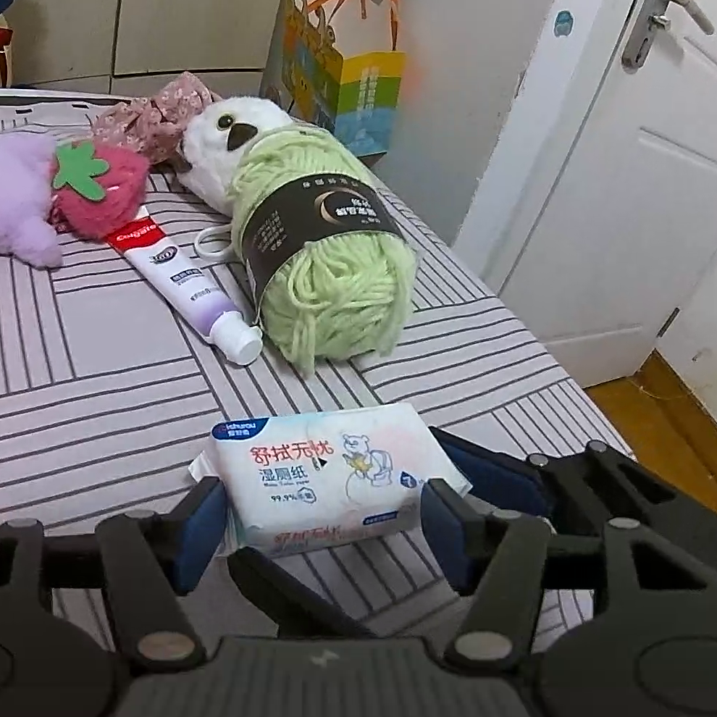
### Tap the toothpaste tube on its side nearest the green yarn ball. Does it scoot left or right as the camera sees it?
left

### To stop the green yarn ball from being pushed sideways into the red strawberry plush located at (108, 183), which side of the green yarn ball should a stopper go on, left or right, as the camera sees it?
left

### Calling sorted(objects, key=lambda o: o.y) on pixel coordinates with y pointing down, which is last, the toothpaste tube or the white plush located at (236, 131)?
the toothpaste tube

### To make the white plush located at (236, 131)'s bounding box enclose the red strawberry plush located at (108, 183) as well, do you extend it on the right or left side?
left

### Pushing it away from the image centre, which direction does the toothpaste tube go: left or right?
left

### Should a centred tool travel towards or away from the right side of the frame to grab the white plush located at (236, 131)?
away from

